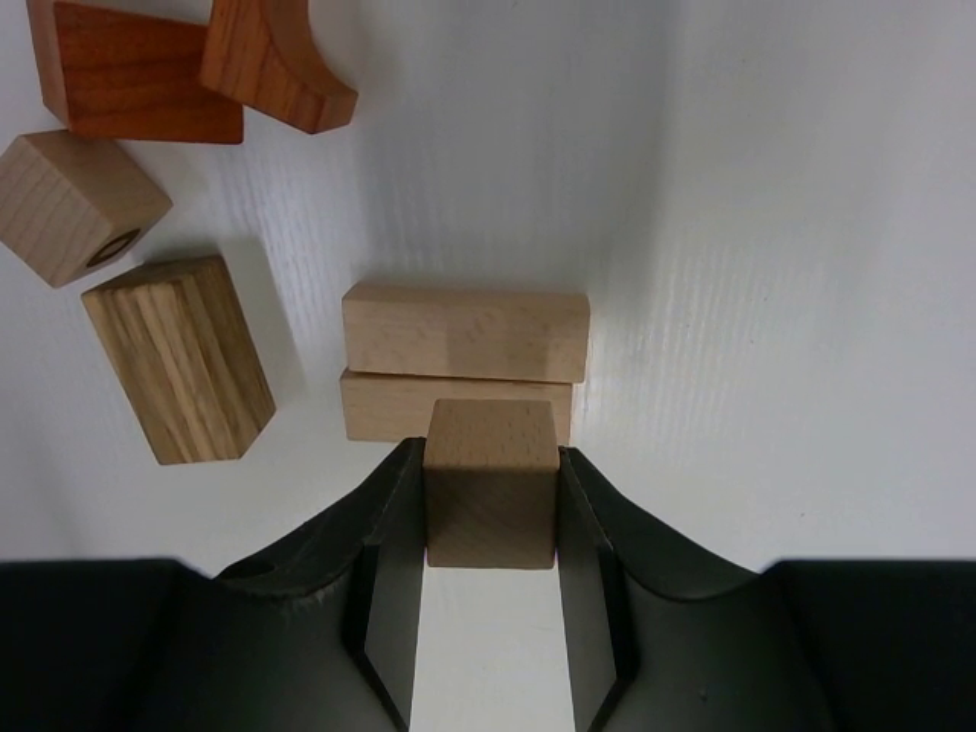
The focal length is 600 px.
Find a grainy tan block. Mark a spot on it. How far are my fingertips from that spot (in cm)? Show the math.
Where the fingertips would meet: pixel (487, 460), depth ≈ 14.9 cm
Grainy tan block: pixel (459, 334), depth ≈ 18.3 cm
Ahead = object depth - fingertip depth = 18.3 - 14.9 = 3.4 cm
Right of the fingertips ≈ -0.9 cm
Down from the fingertips ≈ -3.3 cm
Straight-line distance = √(ahead² + right² + down²) = √(3.4² + (-0.9)² + (-3.3)²) = 4.8 cm
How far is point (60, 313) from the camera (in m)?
0.20
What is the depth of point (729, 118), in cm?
16.3
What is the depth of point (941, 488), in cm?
21.3
